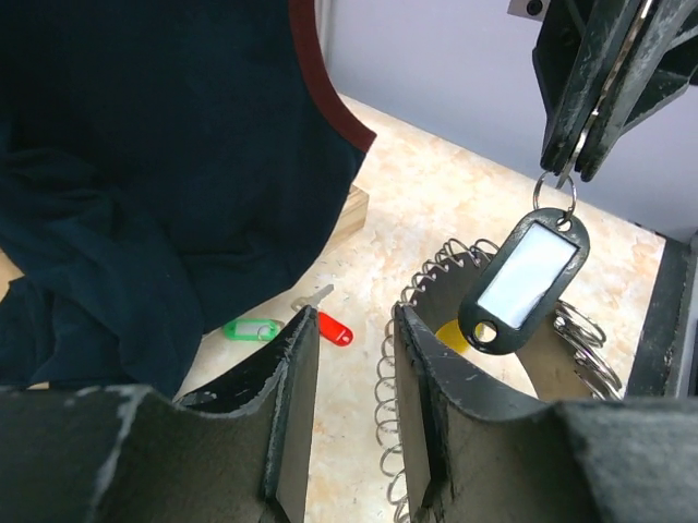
point (x=195, y=88) depth: 10.9 inches.
closest to lens, point (x=521, y=29) or point (x=332, y=465): Point (x=332, y=465).
farther of point (x=572, y=269) and point (x=279, y=43): Point (x=279, y=43).
dist point (x=195, y=88) to point (x=521, y=29): 22.0 inches.
point (x=407, y=268) or point (x=581, y=93) in front: Point (x=581, y=93).
spatial distance point (x=279, y=43) to point (x=581, y=93): 7.7 inches.
distance point (x=572, y=269) to point (x=332, y=465): 10.6 inches.
